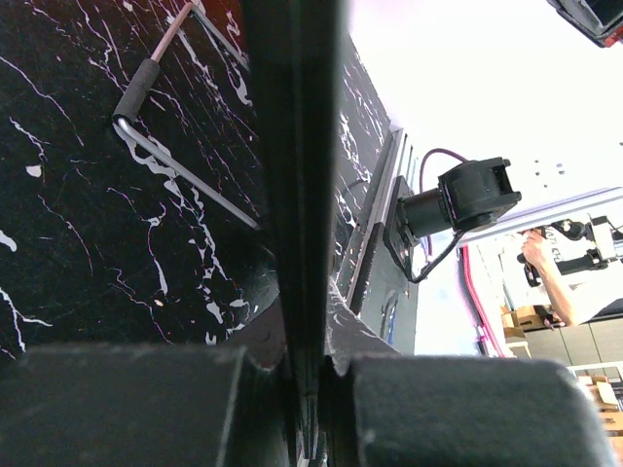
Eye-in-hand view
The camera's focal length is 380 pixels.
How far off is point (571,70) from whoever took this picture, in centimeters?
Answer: 66.9 centimeters
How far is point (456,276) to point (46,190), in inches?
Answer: 30.1 inches
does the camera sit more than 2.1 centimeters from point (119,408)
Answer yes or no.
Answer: yes
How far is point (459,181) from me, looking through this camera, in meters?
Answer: 0.494 meters
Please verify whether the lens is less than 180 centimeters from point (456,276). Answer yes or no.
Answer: yes
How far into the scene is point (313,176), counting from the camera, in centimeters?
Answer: 4.5 centimeters
